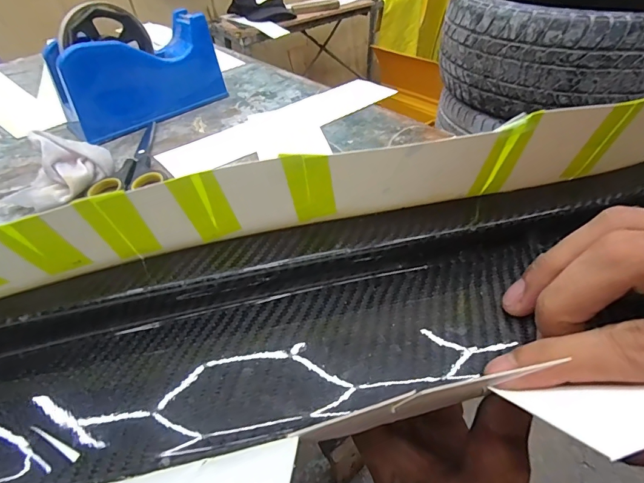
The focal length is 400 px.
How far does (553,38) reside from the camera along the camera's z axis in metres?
0.80

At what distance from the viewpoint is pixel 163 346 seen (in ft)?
0.56

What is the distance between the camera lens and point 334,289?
18.7 cm

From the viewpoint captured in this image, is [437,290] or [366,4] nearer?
[437,290]

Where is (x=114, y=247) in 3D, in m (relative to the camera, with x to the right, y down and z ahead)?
(-0.086, 0.003, 0.164)

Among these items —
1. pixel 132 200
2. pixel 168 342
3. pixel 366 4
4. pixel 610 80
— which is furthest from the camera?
pixel 366 4

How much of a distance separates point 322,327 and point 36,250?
0.12 metres

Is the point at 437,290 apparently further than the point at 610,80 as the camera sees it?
No

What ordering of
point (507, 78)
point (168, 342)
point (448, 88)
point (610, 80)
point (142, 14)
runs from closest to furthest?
point (168, 342)
point (610, 80)
point (507, 78)
point (448, 88)
point (142, 14)

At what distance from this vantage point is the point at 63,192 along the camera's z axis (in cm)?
29.3

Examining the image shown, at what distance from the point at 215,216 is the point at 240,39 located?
1280 mm

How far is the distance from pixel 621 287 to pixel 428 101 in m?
1.56

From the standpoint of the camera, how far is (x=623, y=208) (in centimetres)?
14.8

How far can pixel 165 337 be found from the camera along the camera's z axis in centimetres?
17.3

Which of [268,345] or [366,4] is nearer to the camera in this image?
[268,345]

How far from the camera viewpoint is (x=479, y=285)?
0.616 feet

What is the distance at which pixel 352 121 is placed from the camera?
0.39 meters

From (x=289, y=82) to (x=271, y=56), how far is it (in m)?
1.36

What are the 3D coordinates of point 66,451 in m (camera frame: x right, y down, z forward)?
(-0.093, 0.076, 0.144)

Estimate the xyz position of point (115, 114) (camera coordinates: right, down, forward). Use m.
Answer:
(-0.201, -0.124, 0.380)

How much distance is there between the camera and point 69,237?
151 millimetres

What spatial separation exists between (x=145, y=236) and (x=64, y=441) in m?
0.08

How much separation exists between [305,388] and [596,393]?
0.313 ft
